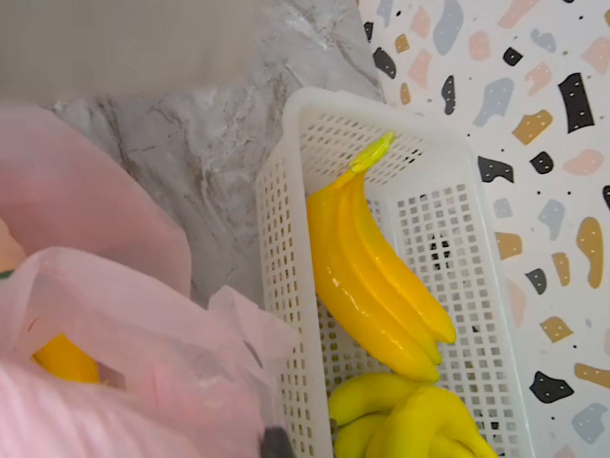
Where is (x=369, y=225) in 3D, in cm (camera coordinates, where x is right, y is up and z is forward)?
(6.2, 0.6, 47.9)

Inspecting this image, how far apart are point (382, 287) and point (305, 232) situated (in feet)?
0.48

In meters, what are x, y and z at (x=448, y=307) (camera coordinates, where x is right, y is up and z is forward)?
(0.146, -0.073, 0.513)

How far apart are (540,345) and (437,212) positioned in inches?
7.21

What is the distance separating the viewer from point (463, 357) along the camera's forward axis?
0.50 metres

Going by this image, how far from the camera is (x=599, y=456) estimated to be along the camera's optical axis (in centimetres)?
53.8

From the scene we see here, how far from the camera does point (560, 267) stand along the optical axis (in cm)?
53.2

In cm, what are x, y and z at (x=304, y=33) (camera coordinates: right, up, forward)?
(-0.3, 21.9, 54.5)

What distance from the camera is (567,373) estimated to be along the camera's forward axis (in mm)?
546

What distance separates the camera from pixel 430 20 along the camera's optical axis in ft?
1.90

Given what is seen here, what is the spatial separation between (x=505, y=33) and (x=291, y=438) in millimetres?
446

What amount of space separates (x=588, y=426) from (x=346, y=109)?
16.12 inches

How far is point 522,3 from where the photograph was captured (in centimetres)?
50.6

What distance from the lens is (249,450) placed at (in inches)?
3.45

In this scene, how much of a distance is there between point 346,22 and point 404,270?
31.8 cm

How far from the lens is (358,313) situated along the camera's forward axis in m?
0.43

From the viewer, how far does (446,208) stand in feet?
1.71
